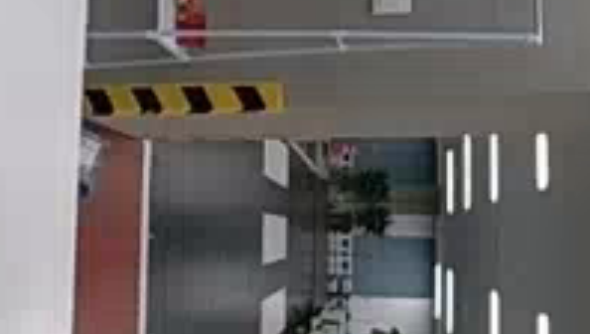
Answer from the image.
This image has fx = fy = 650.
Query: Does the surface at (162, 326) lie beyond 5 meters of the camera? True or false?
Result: False
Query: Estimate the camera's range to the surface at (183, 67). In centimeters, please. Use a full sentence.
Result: From where the picture was taken, the surface at (183, 67) is about 229.1 centimeters away.
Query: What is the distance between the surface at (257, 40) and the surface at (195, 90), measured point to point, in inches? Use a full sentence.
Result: The segment joining the surface at (257, 40) and the surface at (195, 90) has a length of 11.1 inches.
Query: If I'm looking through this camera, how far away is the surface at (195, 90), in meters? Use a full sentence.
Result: The surface at (195, 90) lies at roughly 2.283 meters from the camera.
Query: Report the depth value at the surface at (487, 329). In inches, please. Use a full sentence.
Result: Along the camera's viewing axis, the surface at (487, 329) is 365.9 inches out.
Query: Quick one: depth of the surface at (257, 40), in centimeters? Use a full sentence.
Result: Measured from the camera, the surface at (257, 40) is 226.0 centimeters away.
